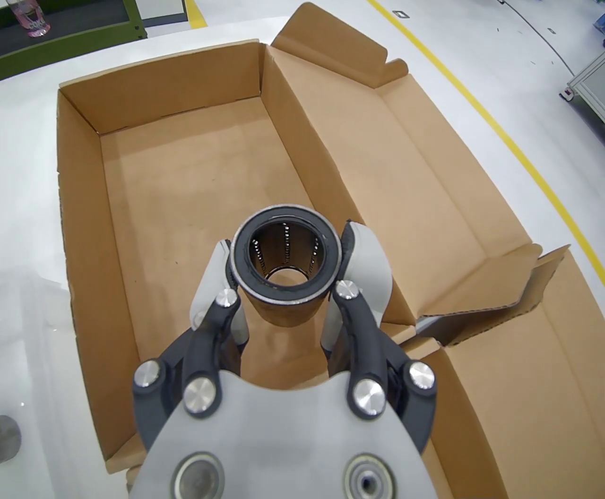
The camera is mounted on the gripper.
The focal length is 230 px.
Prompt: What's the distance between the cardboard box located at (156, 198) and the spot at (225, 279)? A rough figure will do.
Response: 19cm

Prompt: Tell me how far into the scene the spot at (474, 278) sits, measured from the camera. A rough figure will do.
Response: 21cm

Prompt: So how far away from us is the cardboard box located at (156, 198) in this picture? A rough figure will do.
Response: 24cm

